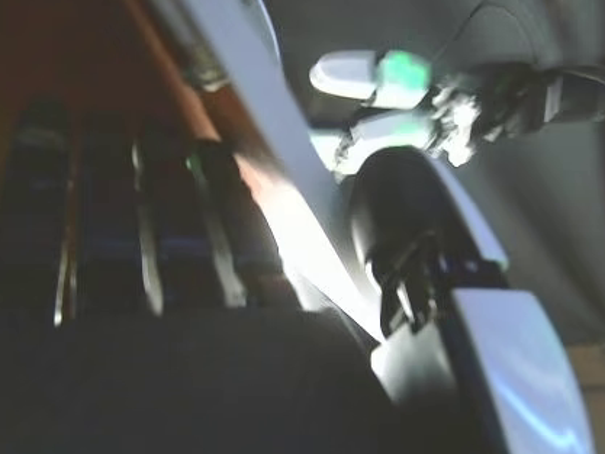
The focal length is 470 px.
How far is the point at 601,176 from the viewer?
67.9cm

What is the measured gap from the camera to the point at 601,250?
74.0 cm

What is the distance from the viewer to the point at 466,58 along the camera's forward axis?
74.3 centimetres

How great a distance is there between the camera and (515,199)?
0.74 metres

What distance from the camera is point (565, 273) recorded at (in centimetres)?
78.3

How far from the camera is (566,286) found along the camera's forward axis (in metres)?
0.80

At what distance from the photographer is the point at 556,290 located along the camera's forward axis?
807mm

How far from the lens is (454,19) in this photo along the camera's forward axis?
0.72 metres

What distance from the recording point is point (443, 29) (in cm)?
73.6
